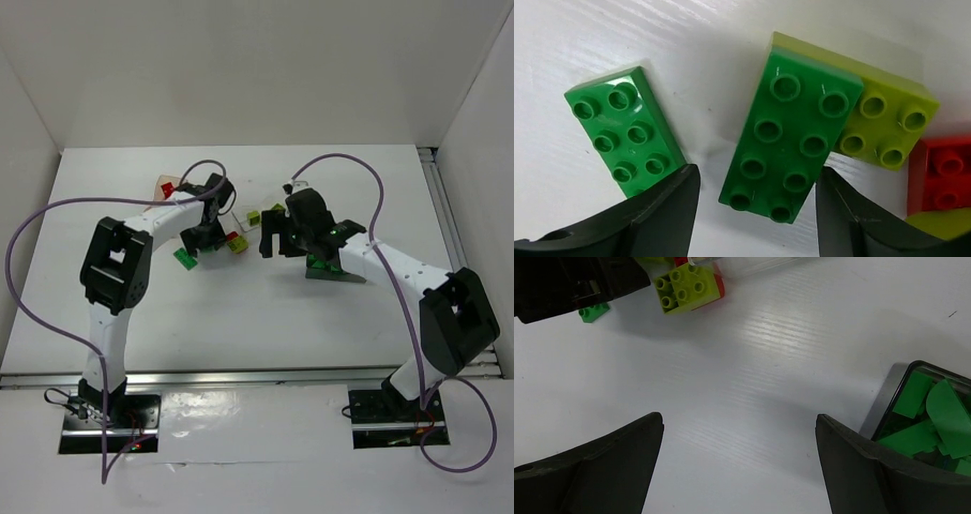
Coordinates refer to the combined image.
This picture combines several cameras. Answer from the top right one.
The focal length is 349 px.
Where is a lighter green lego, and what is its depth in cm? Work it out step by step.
Pixel: (623, 132)
Endpoints: (593, 146), (662, 112)
Size in the image = sqrt((662 - 593)^2 + (146 - 112)^2) = 77 px
Actual size: about 3.2 cm
Distance from the camera = focal length * actual size / size in the image = 349 * 3.2 / 77 = 14.5 cm
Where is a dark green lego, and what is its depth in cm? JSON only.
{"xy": [781, 135], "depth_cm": 12.0}
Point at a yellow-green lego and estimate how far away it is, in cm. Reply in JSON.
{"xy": [893, 119], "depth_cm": 12.4}
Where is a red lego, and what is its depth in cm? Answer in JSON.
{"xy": [958, 172], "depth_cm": 13.0}
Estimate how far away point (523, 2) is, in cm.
13.1
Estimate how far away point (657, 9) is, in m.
0.129
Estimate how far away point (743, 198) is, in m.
0.137
